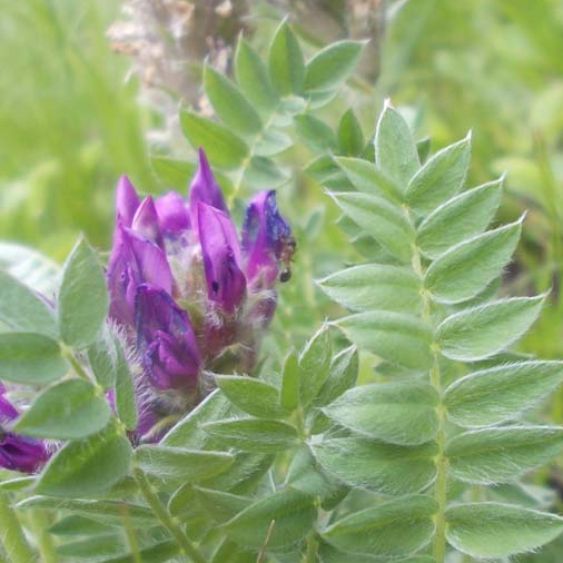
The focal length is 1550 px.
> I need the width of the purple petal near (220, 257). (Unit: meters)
Around 0.005 m
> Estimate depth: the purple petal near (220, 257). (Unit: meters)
Around 0.218 m
